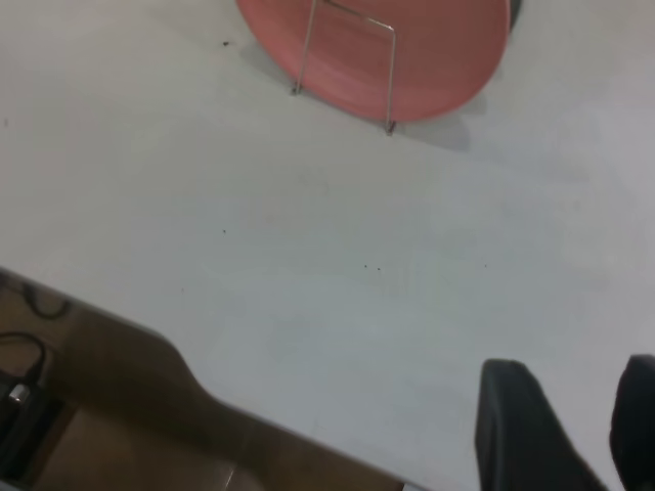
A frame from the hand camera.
Input: how far away is the spot at pixel (x=363, y=303) from the camera in this shot
(a) 26 centimeters
(b) 43 centimeters
Output: b
Input: Find the distance between the spot at pixel (x=599, y=463) and the camera.
(a) 40 centimeters
(b) 89 centimeters
(c) 27 centimeters
(d) 60 centimeters
Output: a
Input: Compute the depth of the spot at pixel (x=463, y=296) in camera coordinates.
(a) 44 centimeters
(b) 78 centimeters
(c) 246 centimeters
(d) 139 centimeters
Output: a
Input: 80 centimeters — is the spot at pixel (x=203, y=84) closer than that to the camera?
(a) Yes
(b) No
Output: a
Input: How far away does the spot at pixel (x=568, y=104) sit from the point where this was shot?
(a) 51 centimeters
(b) 5 centimeters
(c) 23 centimeters
(d) 11 centimeters
Output: a
Input: What depth would a depth sensor at the camera report for the spot at pixel (x=254, y=256)?
(a) 44 centimeters
(b) 22 centimeters
(c) 174 centimeters
(d) 88 centimeters
Output: a
Input: What is the distance between the camera and the spot at pixel (x=509, y=321)?
(a) 43 centimeters
(b) 186 centimeters
(c) 90 centimeters
Output: a
